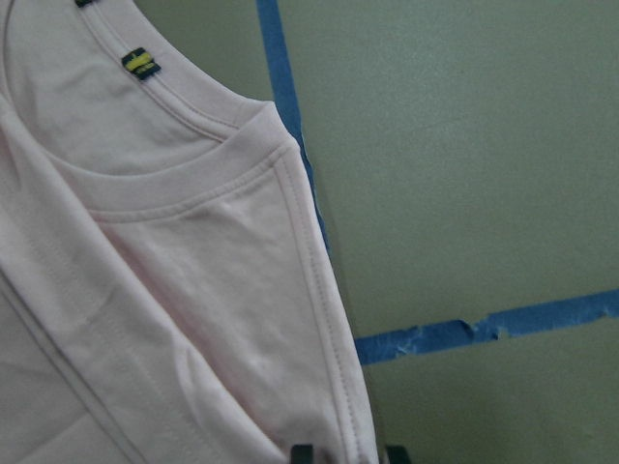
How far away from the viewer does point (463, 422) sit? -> 15.8 cm
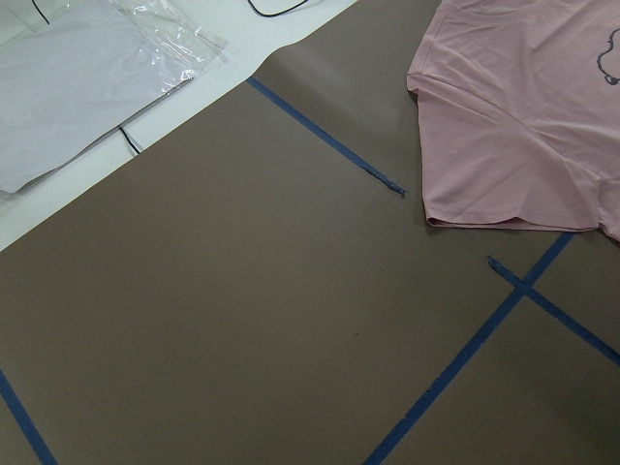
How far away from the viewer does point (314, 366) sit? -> 39.9 cm
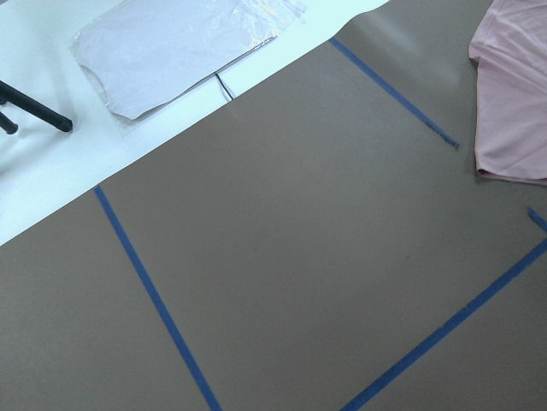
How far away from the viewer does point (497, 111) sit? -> 51.4 cm
